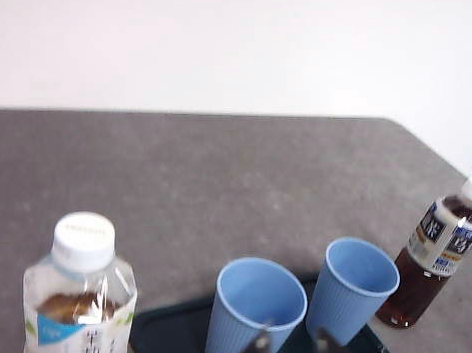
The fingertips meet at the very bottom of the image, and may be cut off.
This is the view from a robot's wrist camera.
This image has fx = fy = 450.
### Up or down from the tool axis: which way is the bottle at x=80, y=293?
Down

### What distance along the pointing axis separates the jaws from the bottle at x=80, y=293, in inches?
About 5in

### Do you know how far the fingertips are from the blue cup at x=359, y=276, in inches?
About 16in

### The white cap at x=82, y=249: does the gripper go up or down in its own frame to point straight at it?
Down

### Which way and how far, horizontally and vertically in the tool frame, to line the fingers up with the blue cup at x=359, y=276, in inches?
3in to the right, then 6in down

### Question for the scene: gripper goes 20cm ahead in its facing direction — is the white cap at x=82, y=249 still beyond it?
Nope

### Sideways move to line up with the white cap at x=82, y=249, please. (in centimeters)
11cm to the left

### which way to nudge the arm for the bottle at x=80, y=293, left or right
Left

